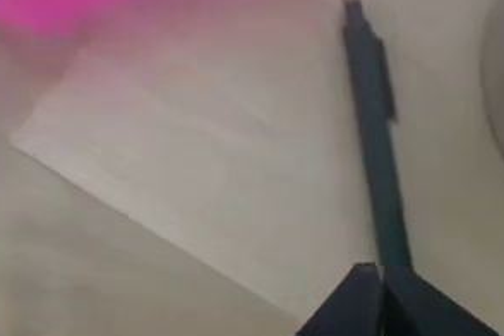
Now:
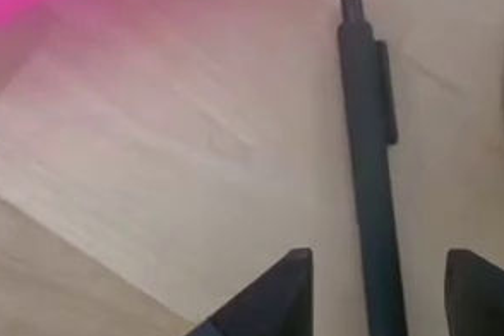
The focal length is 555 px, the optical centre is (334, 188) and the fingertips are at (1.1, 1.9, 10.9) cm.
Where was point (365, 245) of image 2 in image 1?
[375, 209]
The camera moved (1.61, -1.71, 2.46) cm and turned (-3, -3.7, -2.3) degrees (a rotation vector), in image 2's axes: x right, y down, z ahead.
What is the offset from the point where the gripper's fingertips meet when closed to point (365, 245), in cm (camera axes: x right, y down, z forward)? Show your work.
Same point in image 1: (375, 209)
Lens distortion: small
Without the rotation = (375, 209) rotated by (3, 3.7, 2.3) degrees = (411, 182)
Shift in y = 182 - 245 = -63 px
Pixels from centre = 182 - 188 = -6 px
Depth = (focal length * move down - pixels from centre * move ahead) / shift = (555 * (-1.71) - (-6) * 2.46) / (-63) = (-949.05 - (-14.76)) / (-63) = -934.29 / (-63) = 14.8 cm
Right of the camera = (x - centre x) * depth / focal length = (365 - 334) * 14.8 / 555 = 0.8 cm
Down from the camera = (y - centre y) * depth / focal length = (245 - 188) * 14.8 / 555 = 1.5 cm
From the fingertips = (right, down, depth) - fingertips = (0.8, 1.5, 14.8) - (1.1, 1.9, 10.9) = (-0.3, -0.4, 3.9) cm
Would the fingertips close on that exact spot? no
